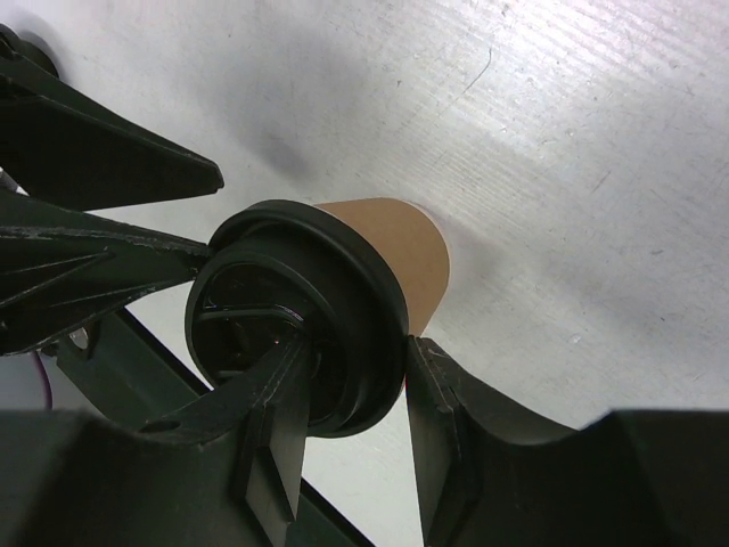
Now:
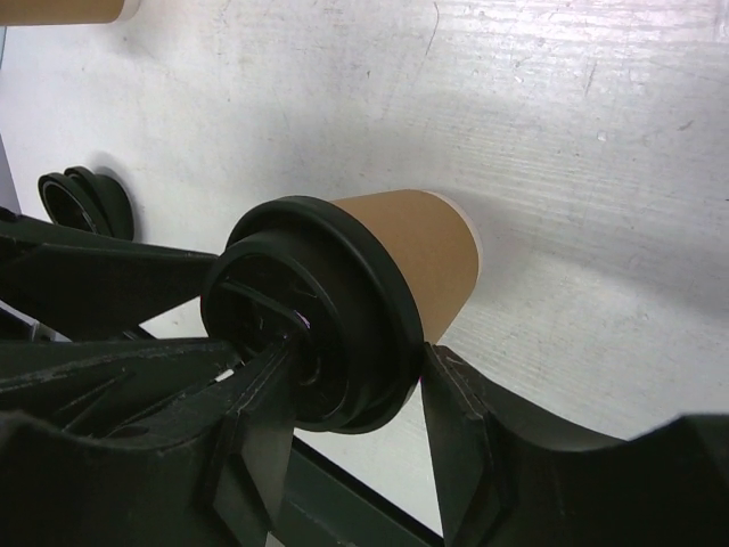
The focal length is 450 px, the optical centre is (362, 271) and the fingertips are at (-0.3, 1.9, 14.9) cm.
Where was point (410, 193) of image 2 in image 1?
[401, 205]
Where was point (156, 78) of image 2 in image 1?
out of view
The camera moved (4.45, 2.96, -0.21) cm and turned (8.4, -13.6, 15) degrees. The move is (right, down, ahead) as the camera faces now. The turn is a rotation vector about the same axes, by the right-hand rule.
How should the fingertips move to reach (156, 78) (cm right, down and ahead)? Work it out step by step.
Match in image 1: out of view, so can't triangulate
Depth by eye ≈ 31.2 cm
Right of the camera ≈ -14.4 cm
Down from the camera ≈ -13.6 cm
From the fingertips = (right, down, depth) − fingertips = (-14.4, -13.6, 31.2) − (-0.3, 1.9, 14.9) = (-14.1, -15.5, 16.3) cm
If I closed now, would that point be between the fingertips? no
